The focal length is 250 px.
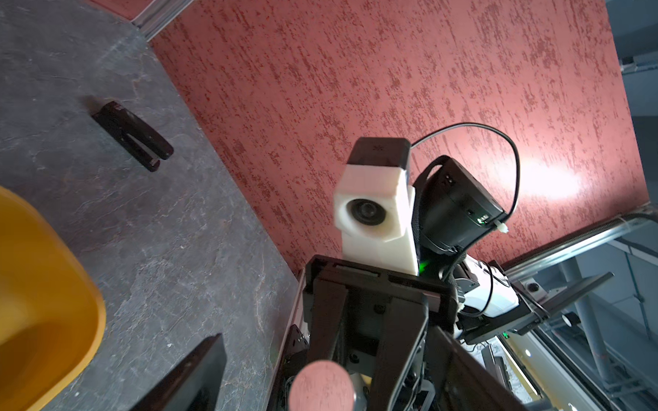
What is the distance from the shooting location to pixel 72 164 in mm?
306

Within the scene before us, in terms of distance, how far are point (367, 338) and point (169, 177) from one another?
44.4cm

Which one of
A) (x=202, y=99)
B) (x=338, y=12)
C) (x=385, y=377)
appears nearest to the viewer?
(x=385, y=377)

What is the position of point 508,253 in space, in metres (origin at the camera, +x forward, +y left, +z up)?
(0.739, -0.535, -0.133)

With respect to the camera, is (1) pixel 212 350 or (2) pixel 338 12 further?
(2) pixel 338 12

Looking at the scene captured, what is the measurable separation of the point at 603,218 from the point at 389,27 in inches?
30.07

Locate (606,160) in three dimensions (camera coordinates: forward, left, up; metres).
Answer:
(0.649, -0.724, 0.111)

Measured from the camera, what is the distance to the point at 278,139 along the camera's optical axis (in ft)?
2.240

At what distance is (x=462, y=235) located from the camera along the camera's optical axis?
7.94 inches

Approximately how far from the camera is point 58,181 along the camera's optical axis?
28.3 cm

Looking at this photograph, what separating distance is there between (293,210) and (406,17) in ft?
1.780

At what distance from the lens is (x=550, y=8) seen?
22.26 inches

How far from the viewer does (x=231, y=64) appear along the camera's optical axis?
63.7cm

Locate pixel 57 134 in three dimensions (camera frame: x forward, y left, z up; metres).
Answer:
(0.305, 0.341, 0.083)

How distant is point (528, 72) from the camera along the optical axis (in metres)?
0.605

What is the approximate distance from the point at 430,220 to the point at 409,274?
0.060 m

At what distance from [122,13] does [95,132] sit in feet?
1.300

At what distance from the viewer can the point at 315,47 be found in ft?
2.021

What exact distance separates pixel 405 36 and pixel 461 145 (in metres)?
0.295

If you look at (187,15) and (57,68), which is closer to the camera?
(57,68)

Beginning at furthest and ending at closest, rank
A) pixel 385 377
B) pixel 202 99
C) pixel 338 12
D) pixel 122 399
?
pixel 202 99 → pixel 338 12 → pixel 122 399 → pixel 385 377

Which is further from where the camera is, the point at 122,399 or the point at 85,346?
the point at 122,399

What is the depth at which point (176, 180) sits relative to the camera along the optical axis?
46.0 centimetres
